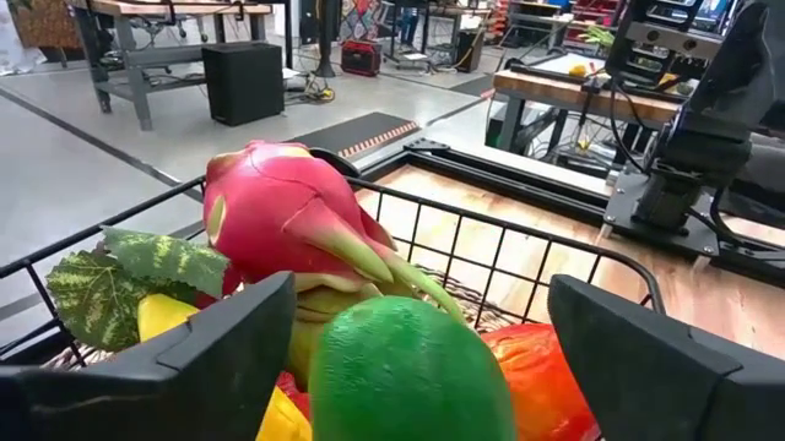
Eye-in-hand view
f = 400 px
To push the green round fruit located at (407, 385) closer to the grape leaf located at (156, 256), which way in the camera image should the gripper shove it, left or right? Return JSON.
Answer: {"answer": "left"}
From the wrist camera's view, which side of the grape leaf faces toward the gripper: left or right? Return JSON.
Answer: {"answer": "right"}
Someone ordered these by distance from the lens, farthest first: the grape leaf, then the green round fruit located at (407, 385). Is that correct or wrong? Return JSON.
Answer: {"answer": "correct"}
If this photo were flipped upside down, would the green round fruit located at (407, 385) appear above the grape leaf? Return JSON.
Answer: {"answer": "yes"}
